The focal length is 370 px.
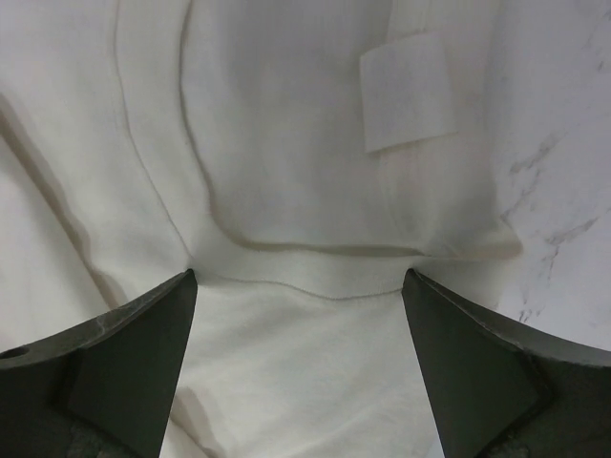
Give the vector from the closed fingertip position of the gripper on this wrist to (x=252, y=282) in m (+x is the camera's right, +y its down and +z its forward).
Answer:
(-0.020, 0.002, 0.010)

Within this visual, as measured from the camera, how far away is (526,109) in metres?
0.116

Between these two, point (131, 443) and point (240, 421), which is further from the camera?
point (240, 421)

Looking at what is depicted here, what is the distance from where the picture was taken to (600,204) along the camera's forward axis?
0.416 feet

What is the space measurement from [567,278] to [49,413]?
165mm

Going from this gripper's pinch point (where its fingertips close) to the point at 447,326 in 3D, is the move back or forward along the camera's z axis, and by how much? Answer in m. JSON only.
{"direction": "back", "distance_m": 0.043}

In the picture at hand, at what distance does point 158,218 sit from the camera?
15.4cm

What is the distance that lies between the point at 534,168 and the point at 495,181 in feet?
0.042

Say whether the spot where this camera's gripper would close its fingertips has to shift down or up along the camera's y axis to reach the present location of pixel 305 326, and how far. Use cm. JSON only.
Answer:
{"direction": "down", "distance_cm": 2.3}

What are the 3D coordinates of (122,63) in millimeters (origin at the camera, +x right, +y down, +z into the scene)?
(-62, -57, 127)

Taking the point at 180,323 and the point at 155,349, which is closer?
the point at 155,349

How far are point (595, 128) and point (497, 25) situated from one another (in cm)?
4.6

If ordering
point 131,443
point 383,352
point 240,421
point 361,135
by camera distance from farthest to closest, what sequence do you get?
point 240,421, point 383,352, point 361,135, point 131,443

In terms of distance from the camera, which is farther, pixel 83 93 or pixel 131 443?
pixel 83 93

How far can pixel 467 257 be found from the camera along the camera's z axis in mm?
143

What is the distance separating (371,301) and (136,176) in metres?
0.109

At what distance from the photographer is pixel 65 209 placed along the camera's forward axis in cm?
15.8

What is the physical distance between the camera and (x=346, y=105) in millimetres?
123

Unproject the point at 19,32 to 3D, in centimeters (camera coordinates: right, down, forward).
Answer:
(-9.7, -6.8, 12.7)

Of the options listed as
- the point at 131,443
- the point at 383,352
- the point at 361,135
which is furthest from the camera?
the point at 383,352

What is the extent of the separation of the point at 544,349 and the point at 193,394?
175 millimetres

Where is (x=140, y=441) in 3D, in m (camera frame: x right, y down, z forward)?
(-0.044, 0.057, 0.100)

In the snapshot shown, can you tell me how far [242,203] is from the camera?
146 millimetres

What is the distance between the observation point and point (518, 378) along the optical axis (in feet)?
0.233

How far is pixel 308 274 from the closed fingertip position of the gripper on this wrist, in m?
0.007

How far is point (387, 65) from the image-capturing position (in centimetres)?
11.6

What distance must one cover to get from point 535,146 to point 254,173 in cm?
9.6
